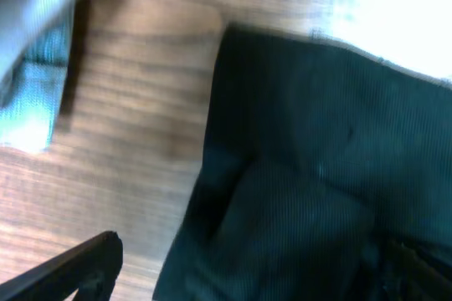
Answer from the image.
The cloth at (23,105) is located 9.8 cm from the end effector's fingertips.
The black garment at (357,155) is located 5.6 cm from the end effector's fingertips.
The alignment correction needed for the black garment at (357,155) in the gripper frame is 4.3 cm to the right and 2.2 cm up.
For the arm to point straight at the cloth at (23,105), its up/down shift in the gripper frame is 4.4 cm up.
